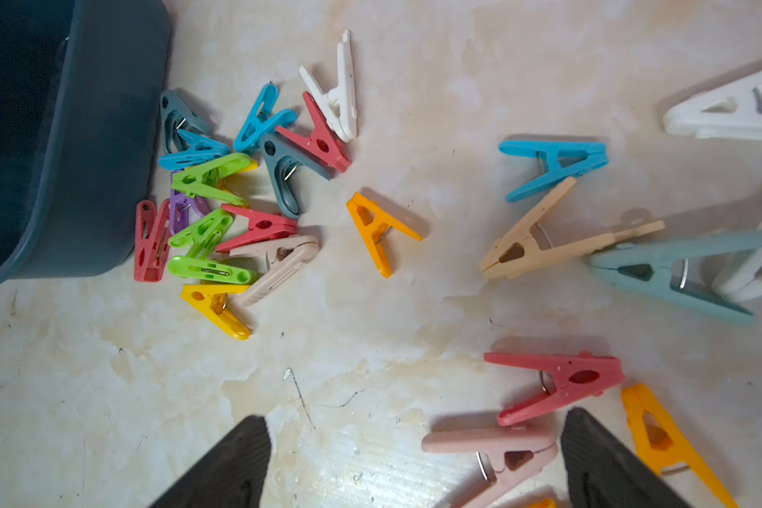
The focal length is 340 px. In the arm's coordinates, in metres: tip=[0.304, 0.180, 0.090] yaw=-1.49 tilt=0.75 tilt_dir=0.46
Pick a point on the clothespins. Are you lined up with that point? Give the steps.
Clothespins: pixel (204, 179)
Going straight down, the gripper lands at: (474, 389)
Offset right in the image ≈ -0.169 m
Offset up in the image ≈ 0.115 m
Image right, in the arm's axes = (cos(yaw), sin(yaw)) = (cos(-1.49), sin(-1.49)) = (0.081, -0.997)
Image up, in the arm's axes = (-sin(yaw), cos(yaw)) = (0.997, 0.081)
Move = offset right * image right + offset up * image up = -0.169 * (0.081, -0.997) + 0.115 * (0.997, 0.081) = (0.101, 0.178) m
Goal = tip + move = (0.304, 0.180) + (0.101, 0.178) = (0.405, 0.358) m
Length of the move = sqrt(0.101^2 + 0.178^2) = 0.205 m
Lined up (within 0.02 m)? 0.205 >= 0.02, so no
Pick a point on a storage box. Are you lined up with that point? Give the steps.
Storage box: pixel (99, 130)
Going straight down, the gripper lands at: (474, 389)
Offset right in the image ≈ -0.231 m
Offset up in the image ≈ 0.143 m
Image right, in the arm's axes = (cos(yaw), sin(yaw)) = (cos(-1.49), sin(-1.49)) = (0.081, -0.997)
Image up, in the arm's axes = (-sin(yaw), cos(yaw)) = (0.997, 0.081)
Move = offset right * image right + offset up * image up = -0.231 * (0.081, -0.997) + 0.143 * (0.997, 0.081) = (0.124, 0.242) m
Goal = tip + move = (0.304, 0.180) + (0.124, 0.242) = (0.428, 0.422) m
Length of the move = sqrt(0.124^2 + 0.242^2) = 0.272 m
Lined up (within 0.02 m)? 0.272 >= 0.02, so no
